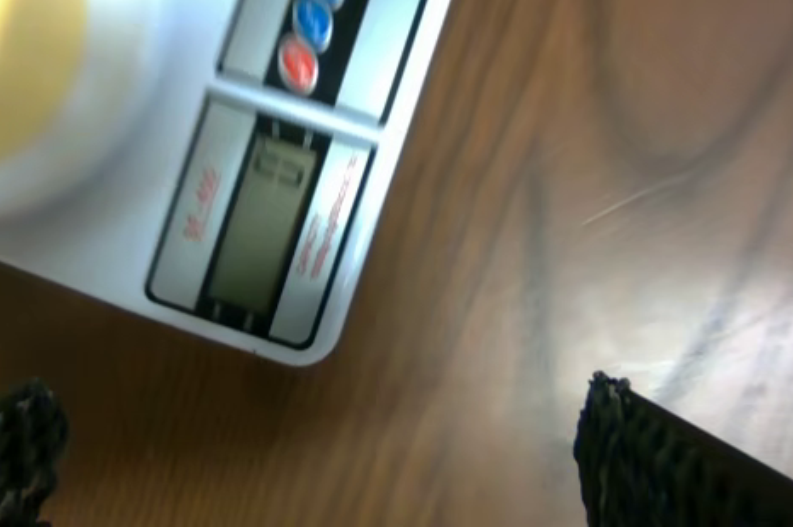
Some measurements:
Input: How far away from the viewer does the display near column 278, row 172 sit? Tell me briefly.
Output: The display near column 278, row 172 appears at a camera distance of 173 mm.
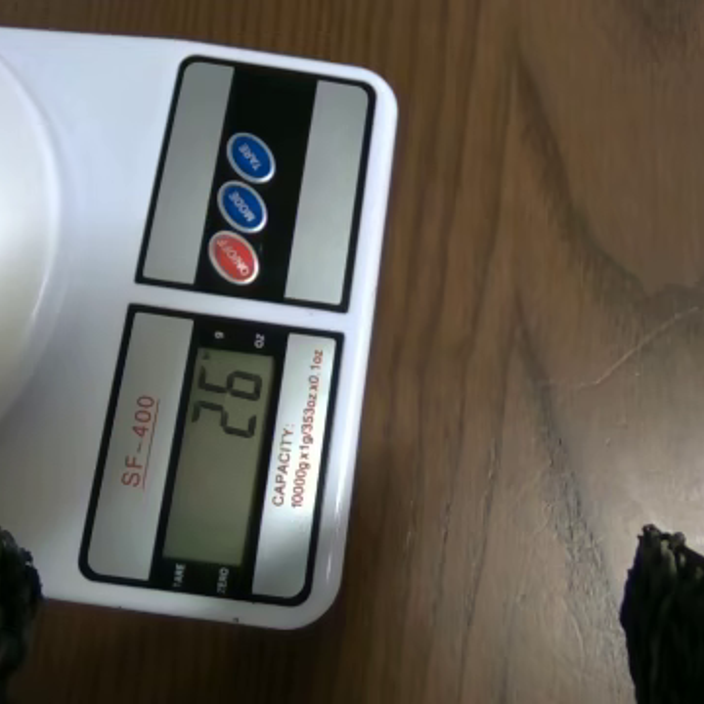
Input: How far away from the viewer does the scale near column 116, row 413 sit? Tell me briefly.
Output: The scale near column 116, row 413 appears at a camera distance of 158 mm.
